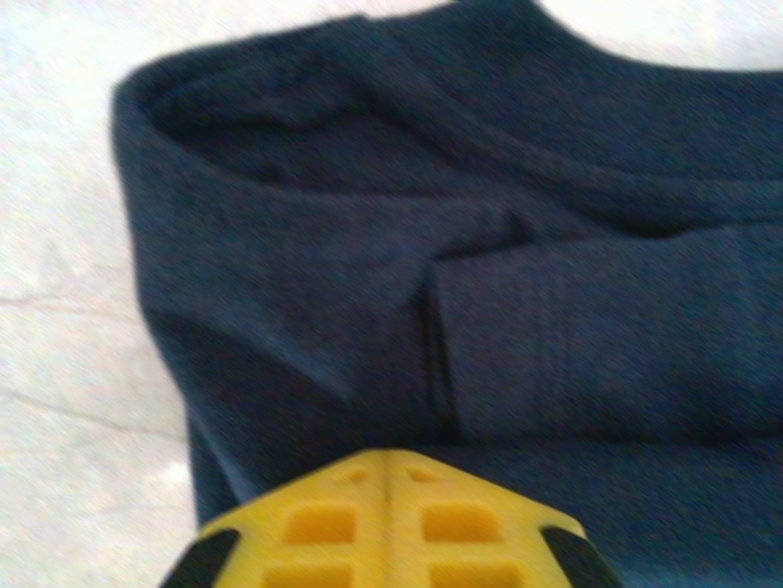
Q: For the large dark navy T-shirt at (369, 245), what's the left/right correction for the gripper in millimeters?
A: Around 4 mm left.
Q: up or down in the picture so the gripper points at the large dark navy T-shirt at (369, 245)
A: Move up in the image.
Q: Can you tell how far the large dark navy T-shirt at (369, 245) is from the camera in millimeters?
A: Estimated at 95 mm.
